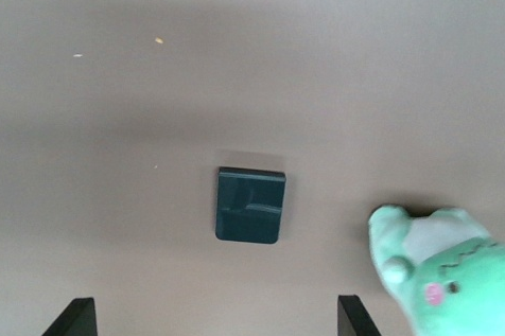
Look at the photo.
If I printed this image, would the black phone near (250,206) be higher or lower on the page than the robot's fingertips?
higher
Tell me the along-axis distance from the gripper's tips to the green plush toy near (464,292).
128 mm
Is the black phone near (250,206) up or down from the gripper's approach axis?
down
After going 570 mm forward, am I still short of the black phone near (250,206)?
no
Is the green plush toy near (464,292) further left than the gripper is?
no
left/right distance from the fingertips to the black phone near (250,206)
right by 20 mm
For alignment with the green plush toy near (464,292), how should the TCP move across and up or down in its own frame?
right by 173 mm; down by 57 mm
